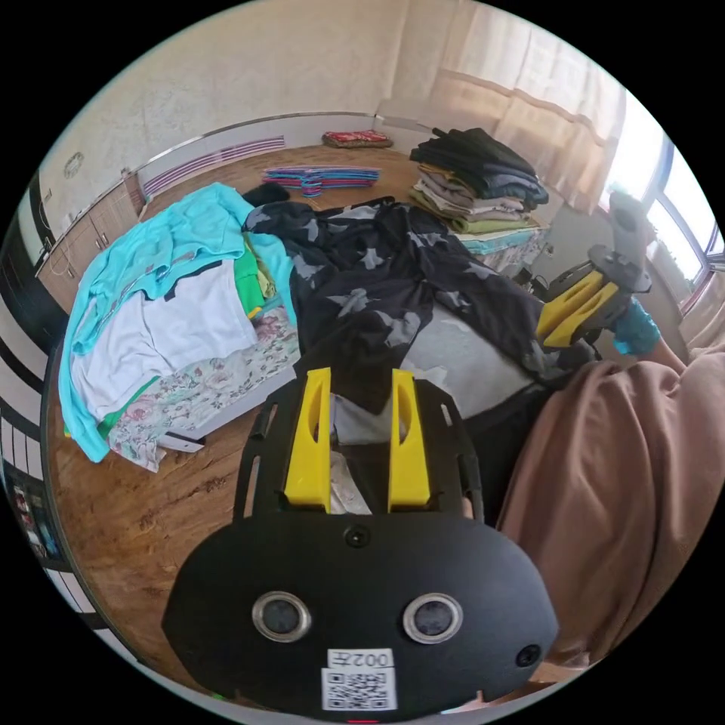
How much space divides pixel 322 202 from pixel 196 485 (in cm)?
125.8

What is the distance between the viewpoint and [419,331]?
11.40 inches

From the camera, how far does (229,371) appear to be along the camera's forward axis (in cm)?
46.6

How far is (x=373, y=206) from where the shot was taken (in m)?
0.554

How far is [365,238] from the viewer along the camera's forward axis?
45.4 cm

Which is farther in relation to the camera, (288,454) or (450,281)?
(450,281)

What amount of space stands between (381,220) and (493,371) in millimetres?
489

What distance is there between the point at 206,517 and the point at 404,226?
1298mm

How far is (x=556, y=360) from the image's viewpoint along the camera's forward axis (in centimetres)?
24.3

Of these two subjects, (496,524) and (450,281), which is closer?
(496,524)

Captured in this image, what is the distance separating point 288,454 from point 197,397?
57.3 centimetres

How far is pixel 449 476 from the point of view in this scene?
2.55 inches

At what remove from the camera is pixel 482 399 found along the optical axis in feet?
0.717

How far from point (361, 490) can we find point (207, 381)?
44.5 cm

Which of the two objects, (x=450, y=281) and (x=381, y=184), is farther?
(x=381, y=184)

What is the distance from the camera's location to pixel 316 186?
0.600 m

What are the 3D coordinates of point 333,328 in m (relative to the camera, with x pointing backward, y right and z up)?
(-0.296, -0.045, 0.056)

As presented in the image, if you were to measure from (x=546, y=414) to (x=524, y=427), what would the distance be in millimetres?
29

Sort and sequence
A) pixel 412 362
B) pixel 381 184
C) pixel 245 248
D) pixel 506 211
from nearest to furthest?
pixel 412 362 < pixel 245 248 < pixel 506 211 < pixel 381 184

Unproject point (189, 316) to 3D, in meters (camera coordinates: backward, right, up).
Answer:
(-0.300, -0.317, 0.094)

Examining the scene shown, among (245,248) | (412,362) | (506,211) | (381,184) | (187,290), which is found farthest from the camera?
(381,184)

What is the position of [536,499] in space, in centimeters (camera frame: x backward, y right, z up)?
(-12.9, 15.0, -11.5)

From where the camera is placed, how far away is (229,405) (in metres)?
0.589
